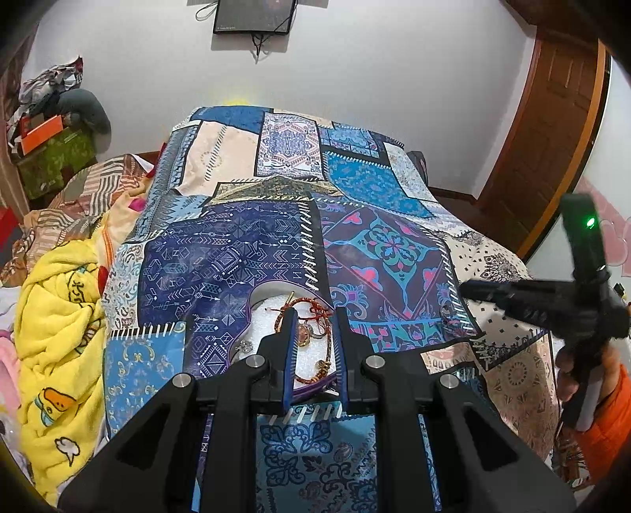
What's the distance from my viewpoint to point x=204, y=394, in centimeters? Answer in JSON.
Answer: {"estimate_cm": 6.2}
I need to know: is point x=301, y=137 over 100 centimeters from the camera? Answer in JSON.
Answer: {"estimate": false}
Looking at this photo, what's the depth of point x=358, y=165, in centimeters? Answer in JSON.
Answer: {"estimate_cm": 63.6}
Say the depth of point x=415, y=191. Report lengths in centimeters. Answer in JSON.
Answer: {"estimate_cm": 64.3}
